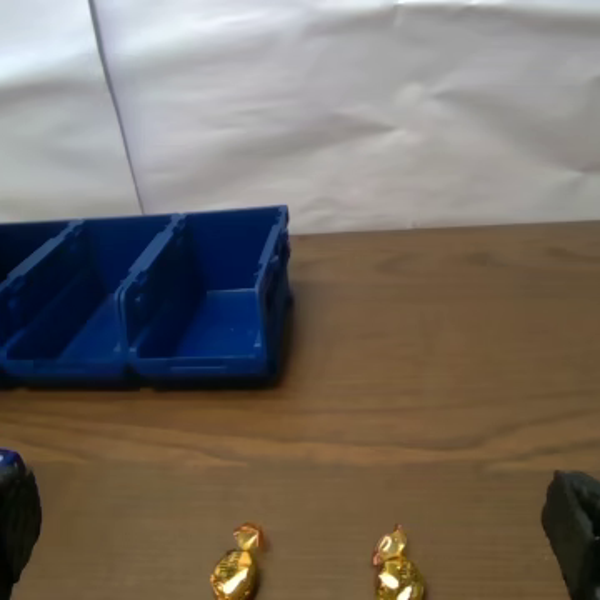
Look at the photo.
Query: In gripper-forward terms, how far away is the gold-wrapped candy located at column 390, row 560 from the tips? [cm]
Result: 9.7
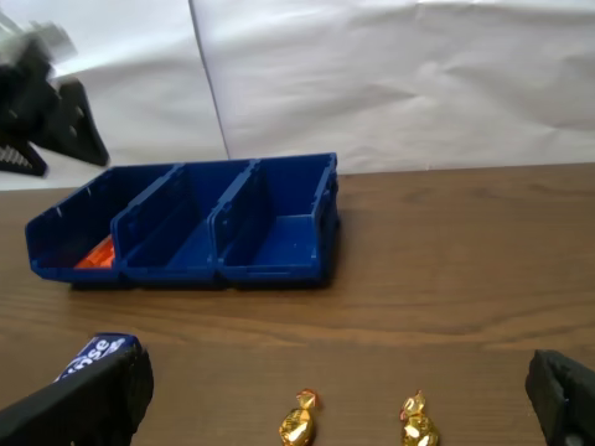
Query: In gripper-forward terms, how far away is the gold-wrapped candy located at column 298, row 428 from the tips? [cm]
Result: 9.2
